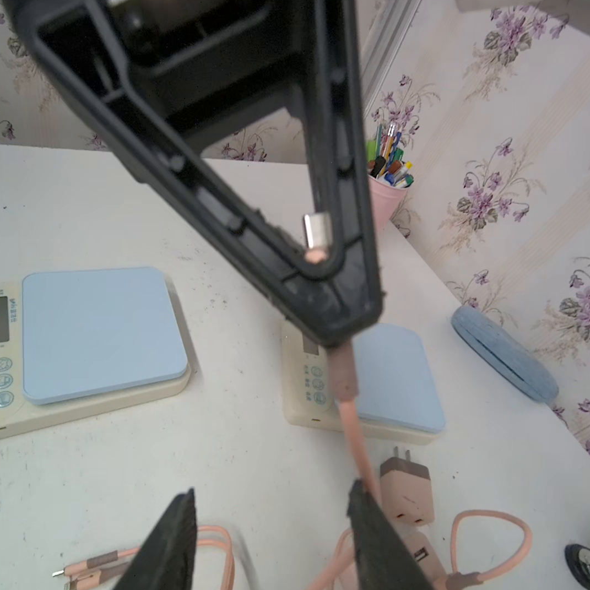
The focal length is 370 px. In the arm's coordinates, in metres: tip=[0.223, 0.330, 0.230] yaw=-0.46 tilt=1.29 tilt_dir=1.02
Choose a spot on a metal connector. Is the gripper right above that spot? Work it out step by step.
Metal connector: at (315, 229)
Spot straight below the gripper: below the picture
Error right in the picture ≈ -0.008 m
Error up in the picture ≈ 0.039 m
Picture right, in the arm's axes = (cos(yaw), sin(yaw)) = (cos(-0.46), sin(-0.46)) = (0.896, -0.444)
Picture up, in the arm's axes = (-sin(yaw), cos(yaw)) = (0.444, 0.896)
Move = error right * picture right + error up * picture up = -0.008 * (0.896, -0.444) + 0.039 * (0.444, 0.896) = (0.010, 0.038) m
Goal = tip + move = (0.223, 0.330) + (0.010, 0.038) = (0.233, 0.368) m
Distance to move = sqrt(0.010^2 + 0.038^2) = 0.039 m
Lined up (within 0.02 m)? 0.039 >= 0.02, so no
